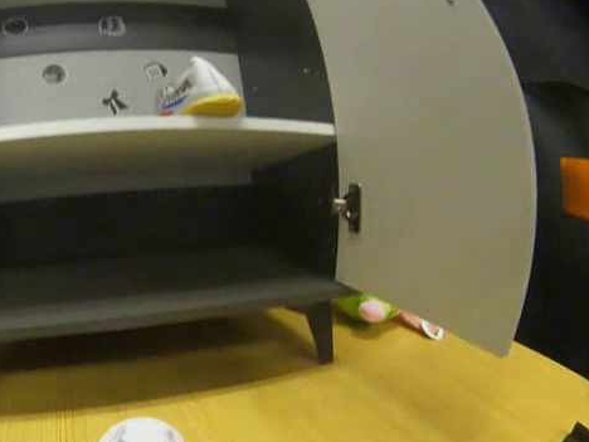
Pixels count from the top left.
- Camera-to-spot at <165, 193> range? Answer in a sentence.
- The scene depth at the spot at <165, 193> is 58.4cm.
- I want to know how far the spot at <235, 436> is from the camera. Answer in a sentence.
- The scene depth at the spot at <235, 436> is 31.4cm.
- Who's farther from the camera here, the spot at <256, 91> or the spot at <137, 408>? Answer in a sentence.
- Looking at the spot at <256, 91> and the spot at <137, 408>, the one further back is the spot at <256, 91>.
